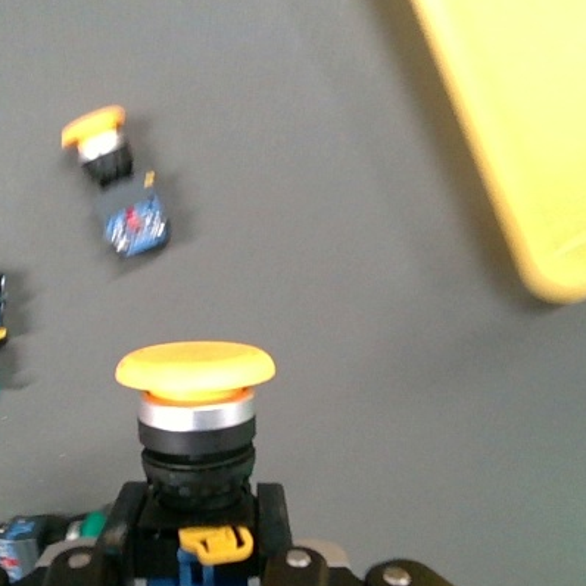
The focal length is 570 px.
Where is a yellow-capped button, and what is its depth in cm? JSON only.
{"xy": [215, 545], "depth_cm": 12.4}
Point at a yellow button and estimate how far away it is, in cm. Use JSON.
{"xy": [189, 371], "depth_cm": 13.1}
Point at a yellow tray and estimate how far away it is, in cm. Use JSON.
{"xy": [566, 64], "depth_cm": 34.5}
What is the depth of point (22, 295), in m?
0.362
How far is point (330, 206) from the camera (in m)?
0.359
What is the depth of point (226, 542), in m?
0.125
